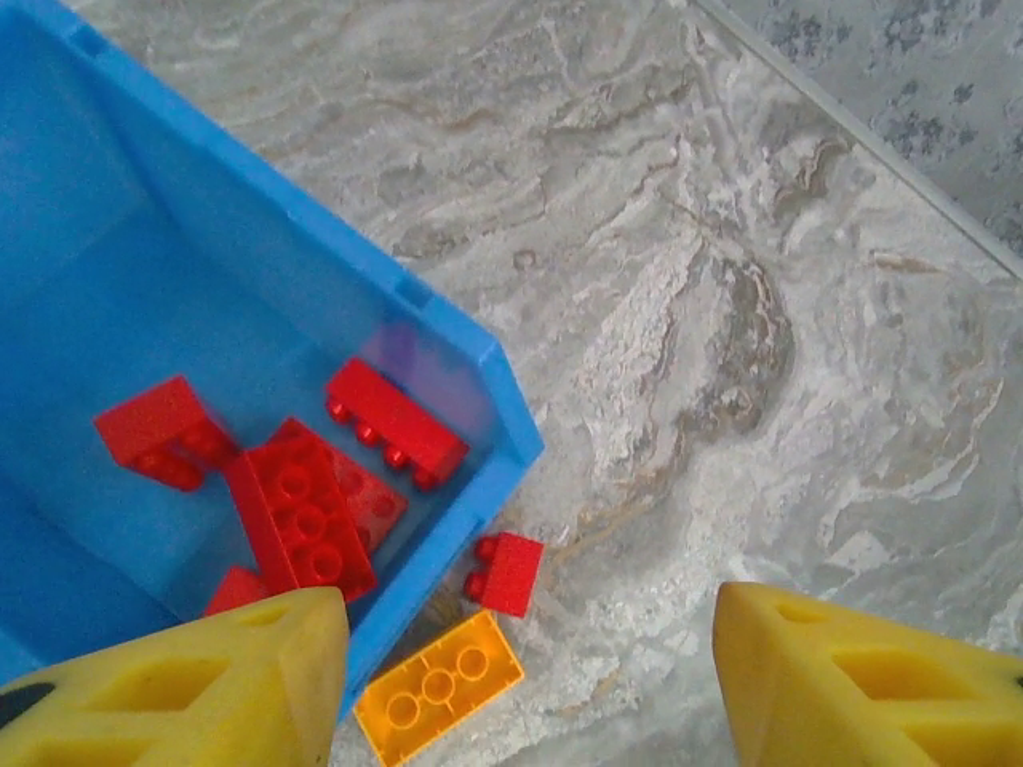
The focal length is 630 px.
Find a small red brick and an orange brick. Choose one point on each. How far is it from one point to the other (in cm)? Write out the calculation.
Small red brick: at (507, 572), depth ≈ 25.8 cm
Orange brick: at (440, 689), depth ≈ 25.1 cm
Gap in the image plane ≈ 5.3 cm
Depth gap = 25.8 − 25.1 = 0.7 cm
Total distance = √(gap in the image plane² + depth gap²) = √(5.3² + 0.7²) = 5.3 cm
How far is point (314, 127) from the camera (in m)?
0.336
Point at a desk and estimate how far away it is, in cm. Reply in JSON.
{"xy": [750, 321], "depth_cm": 35.3}
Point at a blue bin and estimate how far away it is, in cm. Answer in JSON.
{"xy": [456, 336], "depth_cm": 19.8}
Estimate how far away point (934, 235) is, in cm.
39.9
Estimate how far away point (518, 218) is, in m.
0.344
